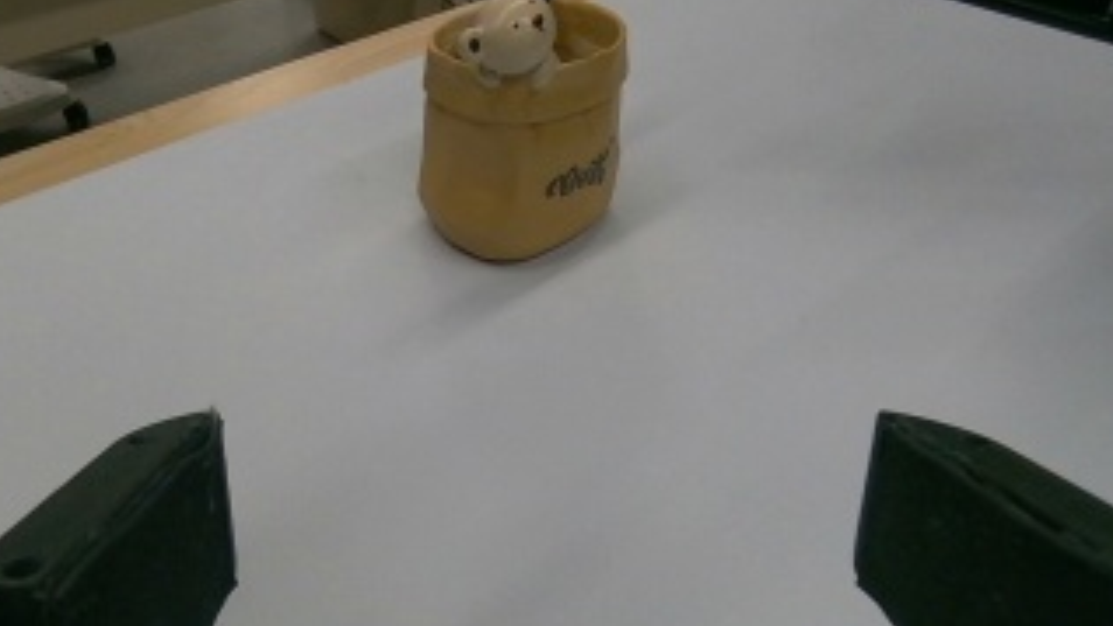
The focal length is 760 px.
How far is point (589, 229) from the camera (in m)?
0.330
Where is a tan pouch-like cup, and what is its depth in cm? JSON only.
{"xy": [519, 169], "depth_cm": 28.3}
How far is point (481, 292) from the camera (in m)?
0.303
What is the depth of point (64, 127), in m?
1.731
